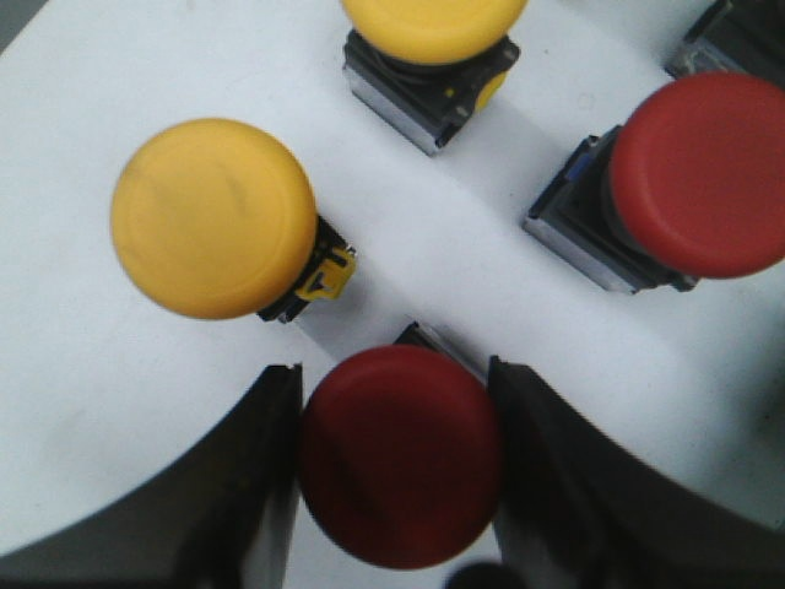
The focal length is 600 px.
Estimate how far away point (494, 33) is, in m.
0.114
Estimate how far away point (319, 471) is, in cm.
10.6
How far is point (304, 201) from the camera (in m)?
0.112
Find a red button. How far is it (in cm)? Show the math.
Position in the image: (699, 152)
Endpoints: (697, 75), (697, 275)
Apparent size = 275 - 75 = 200 px
Real size ~ 3.7 cm
Distance from the camera = focal length * real size / apparent size = 600 * 3.7 / 200 = 11.1 cm
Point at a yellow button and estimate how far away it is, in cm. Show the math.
Position in the image: (214, 207)
Endpoints: (112, 219), (315, 219)
Apparent size = 315 - 112 = 203 px
Real size ~ 3.7 cm
Distance from the camera = focal length * real size / apparent size = 600 * 3.7 / 203 = 10.9 cm
